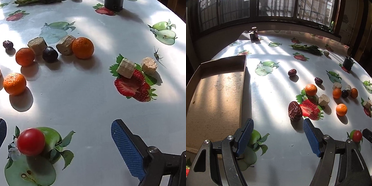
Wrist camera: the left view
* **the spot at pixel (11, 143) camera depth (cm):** 14
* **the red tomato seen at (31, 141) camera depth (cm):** 12
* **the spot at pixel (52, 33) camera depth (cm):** 27
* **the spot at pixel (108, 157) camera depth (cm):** 15
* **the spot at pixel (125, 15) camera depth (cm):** 34
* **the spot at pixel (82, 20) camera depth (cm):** 30
